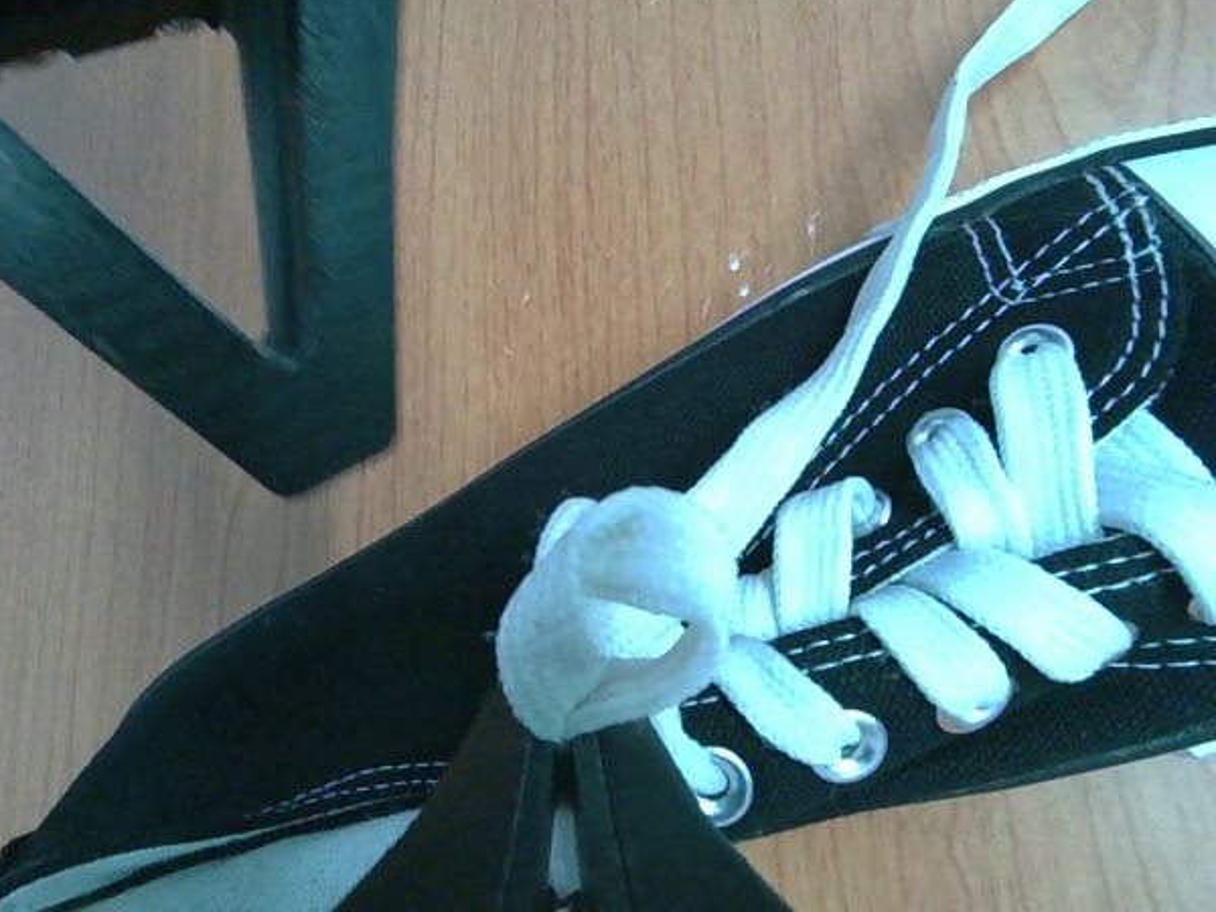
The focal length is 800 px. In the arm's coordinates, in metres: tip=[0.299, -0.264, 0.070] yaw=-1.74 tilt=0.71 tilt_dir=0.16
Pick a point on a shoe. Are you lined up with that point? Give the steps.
Shoe: at (925, 582)
Where the gripper would land if lowered straight down: (648, 679)
Error right in the image ≈ 0.044 m
Error up in the image ≈ 0.016 m
Image right, in the arm's axes = (cos(yaw), sin(yaw)) = (cos(-1.74), sin(-1.74)) = (-0.168, -0.986)
Image up, in the arm's axes = (-sin(yaw), cos(yaw)) = (0.986, -0.168)
Move = error right × image right + error up × image up = 0.044 × (-0.168, -0.986) + 0.016 × (0.986, -0.168) = (0.008, -0.046) m
New position = tip + move = (0.299, -0.264) + (0.008, -0.046) = (0.307, -0.310) m
Length of the move = √(0.008² + (-0.046)²) = 0.047 m
Lined up (within 0.02 m)? 0.047 ≥ 0.02, so no
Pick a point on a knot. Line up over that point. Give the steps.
Knot: at (615, 629)
Where the gripper would land if lowered straight down: (648, 679)
Error right in the image ≈ 0.012 m, after correcting for the viewing angle (in raw pixels, the point is left of the landing spot)
Error up in the image ≈ 0.010 m
Image right, in the arm's axes = (cos(yaw), sin(yaw)) = (cos(-1.74), sin(-1.74)) = (-0.168, -0.986)
Image up, in the arm's axes = (-sin(yaw), cos(yaw)) = (0.986, -0.168)
Move = error right × image right + error up × image up = 0.012 × (-0.168, -0.986) + 0.010 × (0.986, -0.168) = (0.008, -0.014) m
New position = tip + move = (0.299, -0.264) + (0.008, -0.014) = (0.307, -0.278) m
Length of the move = √(0.008² + (-0.014)²) = 0.016 m
Lined up before the move (within 0.02 m)? 0.016 < 0.02, so yes
